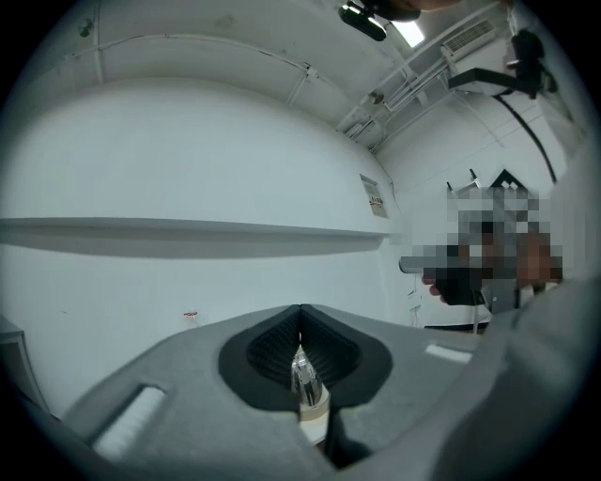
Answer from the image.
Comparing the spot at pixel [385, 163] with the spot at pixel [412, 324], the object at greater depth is the spot at pixel [385, 163].
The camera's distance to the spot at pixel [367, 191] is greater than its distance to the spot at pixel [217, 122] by 85 cm.
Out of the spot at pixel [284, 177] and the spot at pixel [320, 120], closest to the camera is the spot at pixel [284, 177].
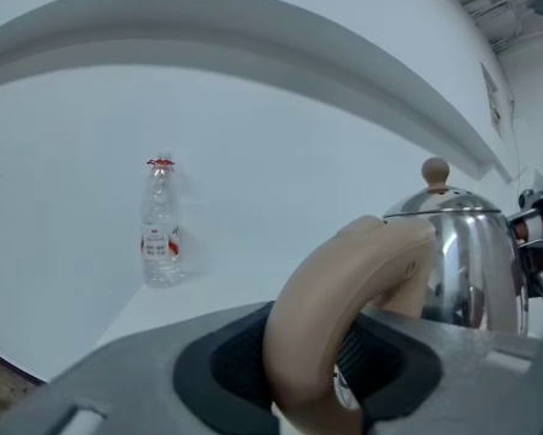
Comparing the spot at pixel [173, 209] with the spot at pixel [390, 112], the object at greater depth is the spot at pixel [390, 112].
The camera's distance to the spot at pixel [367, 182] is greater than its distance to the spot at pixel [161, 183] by 13 cm.
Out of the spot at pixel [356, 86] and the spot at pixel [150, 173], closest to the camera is the spot at pixel [150, 173].
